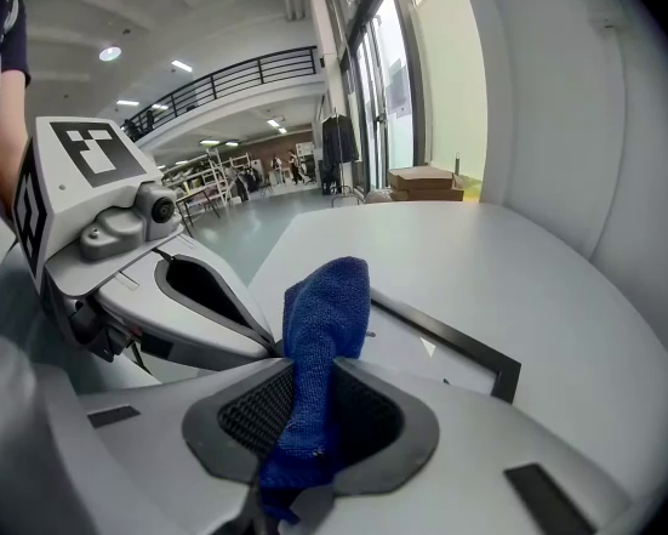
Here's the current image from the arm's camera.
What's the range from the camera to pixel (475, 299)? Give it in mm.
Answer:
About 162 millimeters.
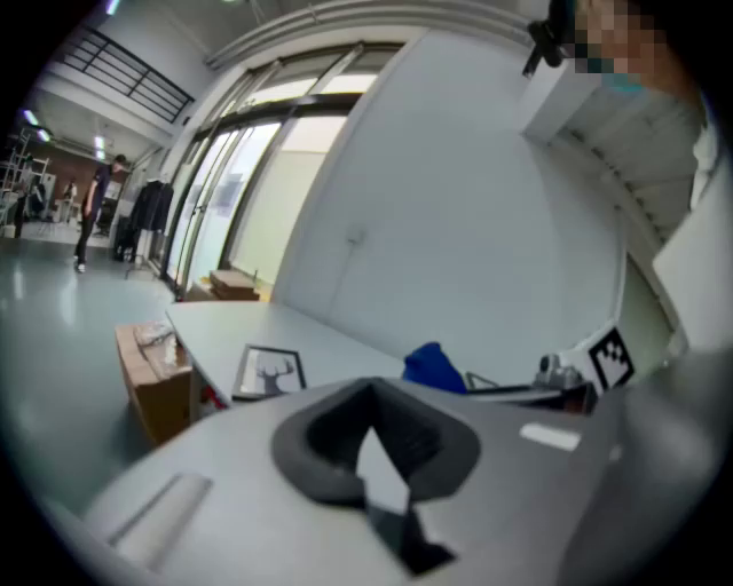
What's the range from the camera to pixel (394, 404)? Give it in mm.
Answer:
About 81 millimeters.
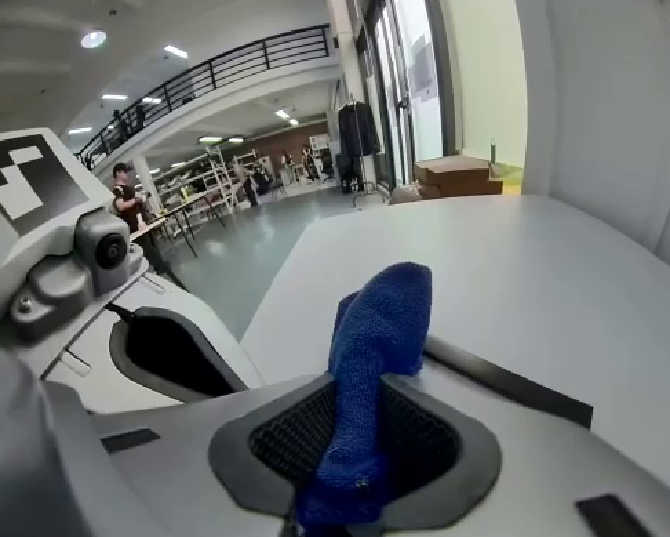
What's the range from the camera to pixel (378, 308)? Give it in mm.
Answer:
About 109 millimeters.
